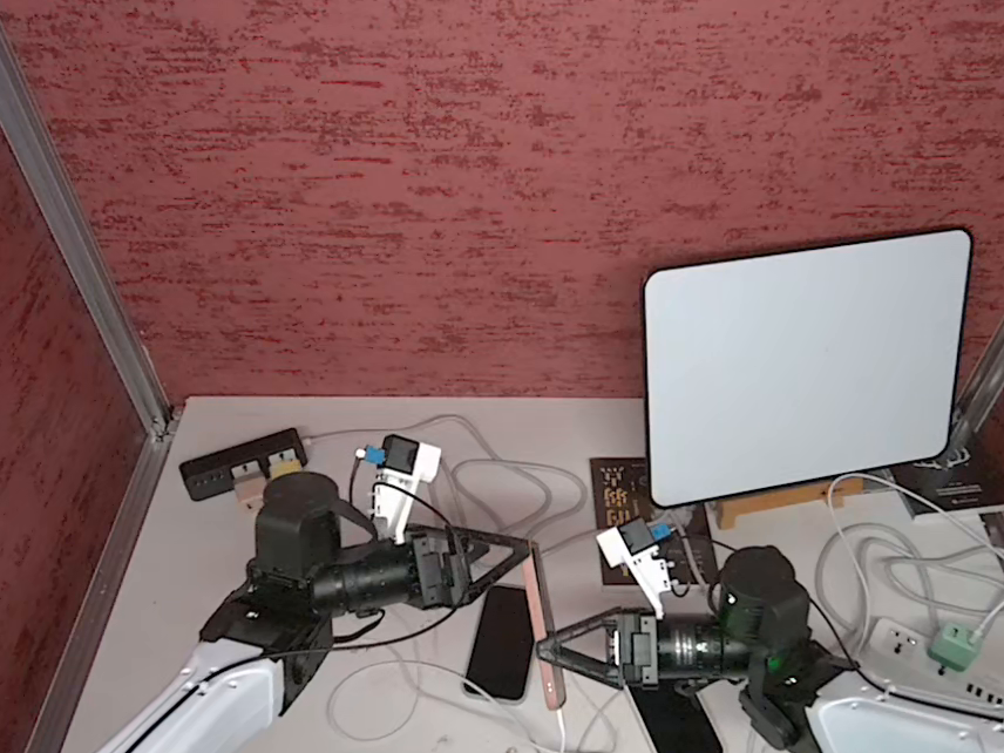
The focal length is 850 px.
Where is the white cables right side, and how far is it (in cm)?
(882, 533), 111.2 cm
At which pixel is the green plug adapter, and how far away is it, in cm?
(954, 646), 92.2 cm
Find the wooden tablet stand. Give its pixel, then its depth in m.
(727, 513), 1.081 m
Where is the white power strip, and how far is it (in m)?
(889, 648), 0.966 m
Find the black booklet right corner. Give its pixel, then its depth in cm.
(960, 482), 114.3 cm
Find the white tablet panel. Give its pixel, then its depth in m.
(855, 350), 1.043 m
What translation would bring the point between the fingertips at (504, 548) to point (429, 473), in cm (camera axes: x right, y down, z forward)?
-6.4, -6.8, -4.4
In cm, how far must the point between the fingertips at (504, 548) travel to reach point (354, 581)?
14.8
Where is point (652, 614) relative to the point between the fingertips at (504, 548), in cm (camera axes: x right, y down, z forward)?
12.5, 5.0, -6.8
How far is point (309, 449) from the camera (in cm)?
116.0
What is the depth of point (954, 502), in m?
1.12
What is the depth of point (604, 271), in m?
1.09
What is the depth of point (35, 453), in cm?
97.5
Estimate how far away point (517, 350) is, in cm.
119.1
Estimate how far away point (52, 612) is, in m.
1.01
